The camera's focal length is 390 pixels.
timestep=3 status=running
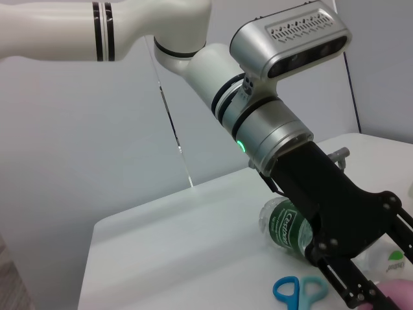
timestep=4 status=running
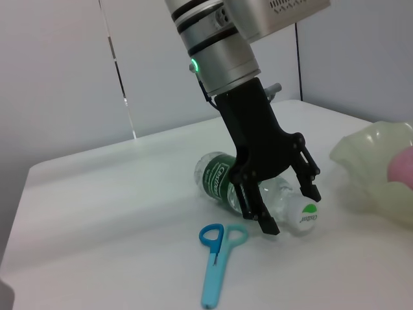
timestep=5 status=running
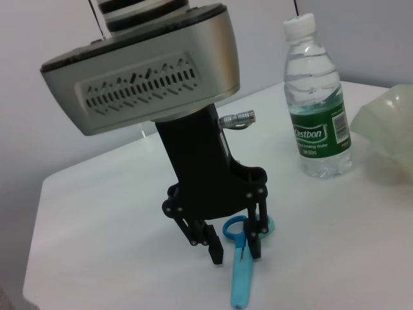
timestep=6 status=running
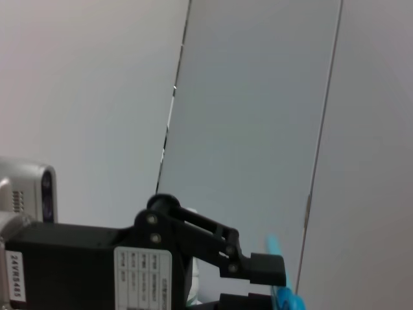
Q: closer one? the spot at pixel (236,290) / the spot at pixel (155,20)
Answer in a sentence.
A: The spot at pixel (236,290) and the spot at pixel (155,20) differ in depth, and the closer of them is the spot at pixel (236,290).
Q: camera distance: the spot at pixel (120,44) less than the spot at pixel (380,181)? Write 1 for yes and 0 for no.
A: 0
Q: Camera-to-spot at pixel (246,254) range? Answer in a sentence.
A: The distance between the camera and the spot at pixel (246,254) comes out to 62.4 centimetres.
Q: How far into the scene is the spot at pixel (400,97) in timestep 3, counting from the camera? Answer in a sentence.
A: The scene depth at the spot at pixel (400,97) in timestep 3 is 72.5 centimetres.
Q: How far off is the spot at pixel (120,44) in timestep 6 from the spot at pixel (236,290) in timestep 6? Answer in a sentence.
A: The actual distance between the spot at pixel (236,290) in timestep 6 and the spot at pixel (120,44) in timestep 6 is close to 50.6 centimetres.
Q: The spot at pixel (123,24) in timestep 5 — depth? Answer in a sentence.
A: The camera is separated from the spot at pixel (123,24) in timestep 5 by 22.1 centimetres.
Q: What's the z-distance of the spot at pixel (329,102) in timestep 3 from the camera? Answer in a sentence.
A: Seen from the camera, the spot at pixel (329,102) in timestep 3 lies at a depth of 87.1 centimetres.
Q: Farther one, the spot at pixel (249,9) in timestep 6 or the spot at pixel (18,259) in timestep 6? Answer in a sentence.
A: Between the spot at pixel (249,9) in timestep 6 and the spot at pixel (18,259) in timestep 6, the greater distance from the camera belongs to the spot at pixel (249,9) in timestep 6.
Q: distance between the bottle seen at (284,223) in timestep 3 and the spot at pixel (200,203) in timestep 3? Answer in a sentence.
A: The spot at pixel (200,203) in timestep 3 lies at a distance from the bottle seen at (284,223) in timestep 3 of about 30.0 centimetres.
